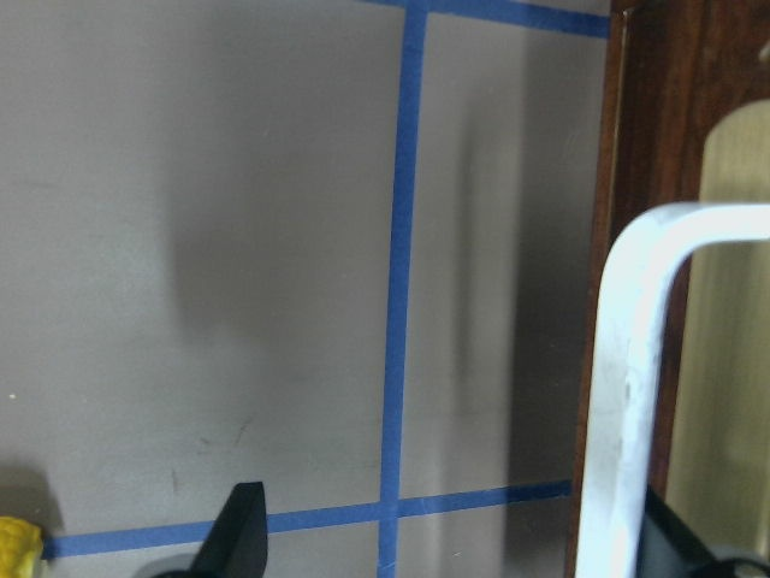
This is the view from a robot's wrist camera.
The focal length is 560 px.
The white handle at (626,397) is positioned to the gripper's right.
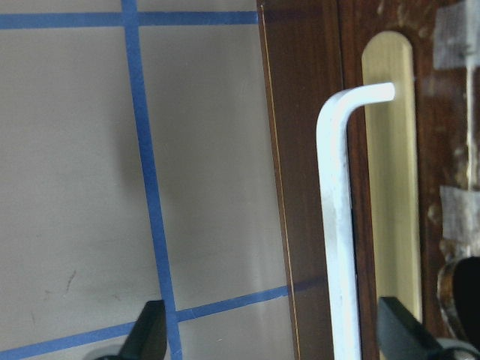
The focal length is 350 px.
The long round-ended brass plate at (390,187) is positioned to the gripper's right.
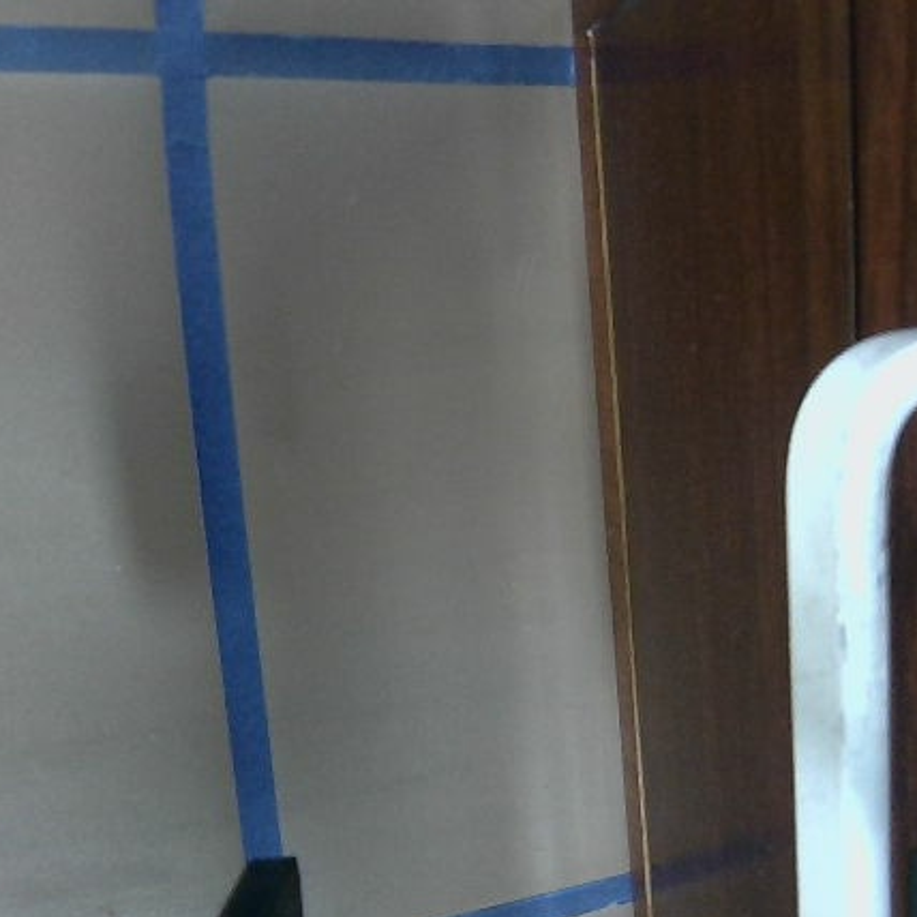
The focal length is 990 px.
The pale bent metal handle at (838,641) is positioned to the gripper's right.
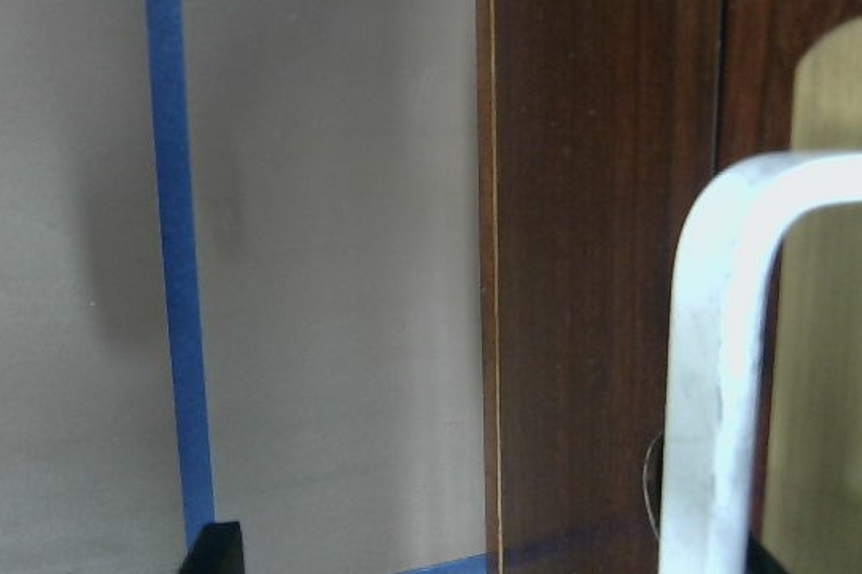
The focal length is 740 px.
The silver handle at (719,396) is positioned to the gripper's right.
